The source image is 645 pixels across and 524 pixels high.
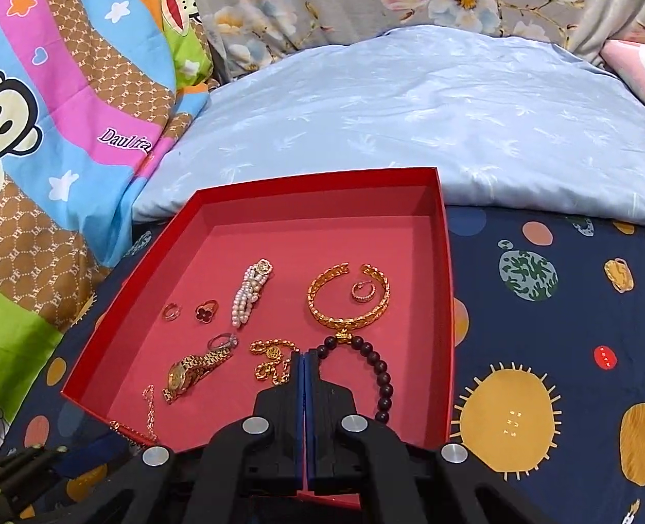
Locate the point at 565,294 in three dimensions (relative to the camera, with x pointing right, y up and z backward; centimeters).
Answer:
(18.2, -2.0, -18.6)

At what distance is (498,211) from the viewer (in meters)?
0.262

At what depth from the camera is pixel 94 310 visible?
294mm

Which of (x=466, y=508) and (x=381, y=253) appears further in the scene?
(x=381, y=253)

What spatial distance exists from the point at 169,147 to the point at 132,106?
0.467 feet

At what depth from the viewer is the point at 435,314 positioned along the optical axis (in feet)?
0.658

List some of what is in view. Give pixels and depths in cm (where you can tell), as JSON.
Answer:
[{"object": "tray", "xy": [449, 298], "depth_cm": 15.3}, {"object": "bead bracelet", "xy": [379, 374]}]

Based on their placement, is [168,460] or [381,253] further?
[381,253]

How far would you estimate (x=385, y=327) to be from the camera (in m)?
0.205

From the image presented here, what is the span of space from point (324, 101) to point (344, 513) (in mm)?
523

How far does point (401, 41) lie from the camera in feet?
2.450

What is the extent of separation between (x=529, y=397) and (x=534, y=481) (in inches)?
2.00

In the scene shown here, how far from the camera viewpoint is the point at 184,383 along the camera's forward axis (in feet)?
0.617

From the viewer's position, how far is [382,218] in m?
0.284

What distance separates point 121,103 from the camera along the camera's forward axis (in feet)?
1.537

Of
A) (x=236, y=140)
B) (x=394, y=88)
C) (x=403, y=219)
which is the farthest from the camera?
(x=394, y=88)

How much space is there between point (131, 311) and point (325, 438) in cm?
22.3

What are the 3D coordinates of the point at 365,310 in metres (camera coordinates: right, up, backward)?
(0.030, -0.033, -0.217)
